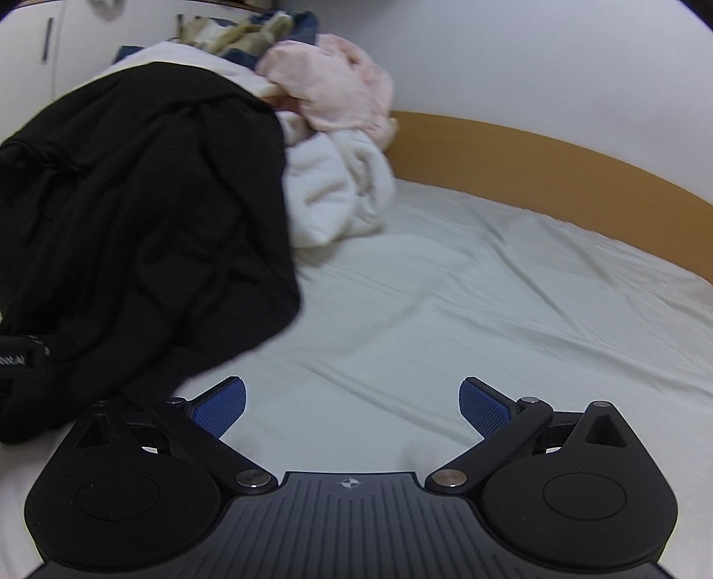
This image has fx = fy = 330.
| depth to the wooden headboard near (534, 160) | 28.4in |
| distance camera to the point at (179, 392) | 8.9in |
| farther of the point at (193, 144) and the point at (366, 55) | the point at (366, 55) |
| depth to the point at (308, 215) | 14.5in |
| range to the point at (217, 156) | 11.6in |
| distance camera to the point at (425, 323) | 12.7in |
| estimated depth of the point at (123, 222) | 8.6in |
